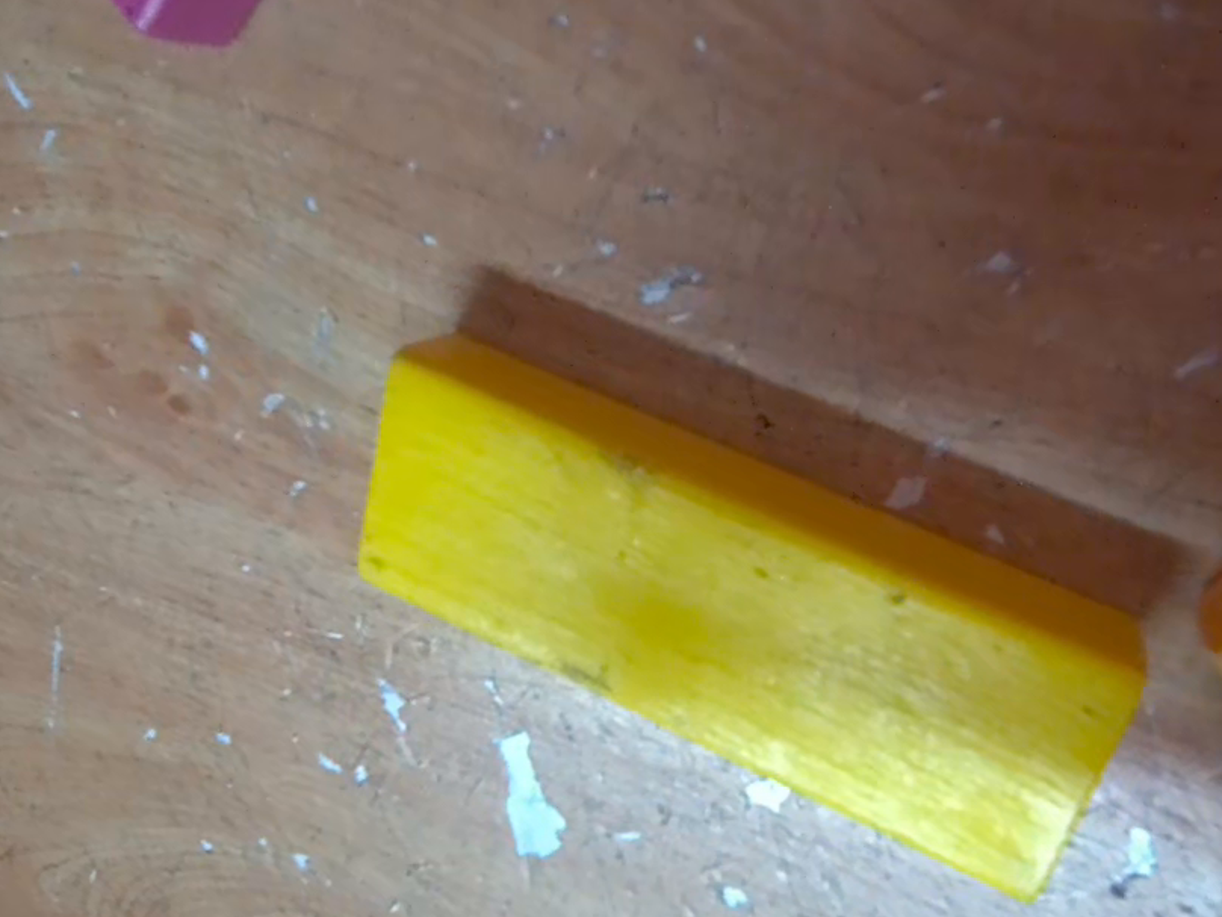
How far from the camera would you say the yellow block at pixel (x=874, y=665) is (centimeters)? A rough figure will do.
It's about 11 centimeters away.
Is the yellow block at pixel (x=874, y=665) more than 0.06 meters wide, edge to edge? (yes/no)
no
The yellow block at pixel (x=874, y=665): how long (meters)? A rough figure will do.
It's 0.09 meters long.
